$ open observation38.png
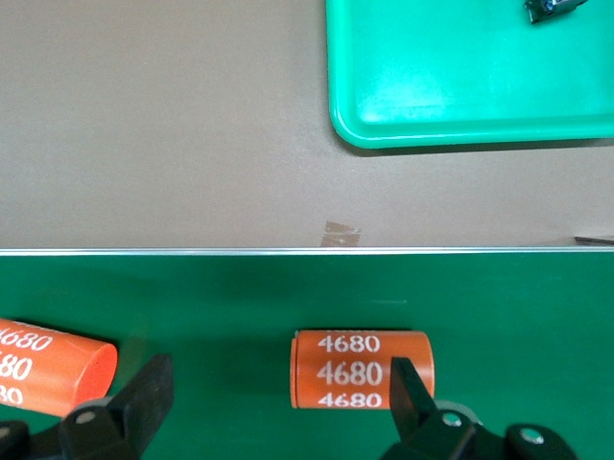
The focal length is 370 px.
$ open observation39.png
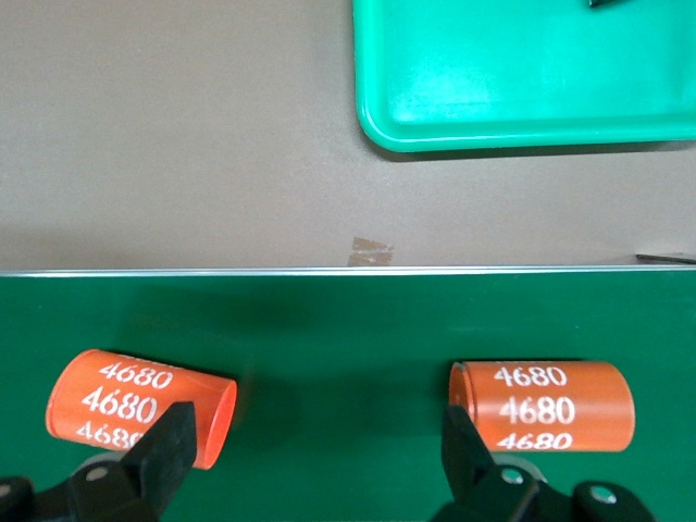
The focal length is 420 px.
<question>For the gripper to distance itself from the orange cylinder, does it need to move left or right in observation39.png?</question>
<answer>right</answer>
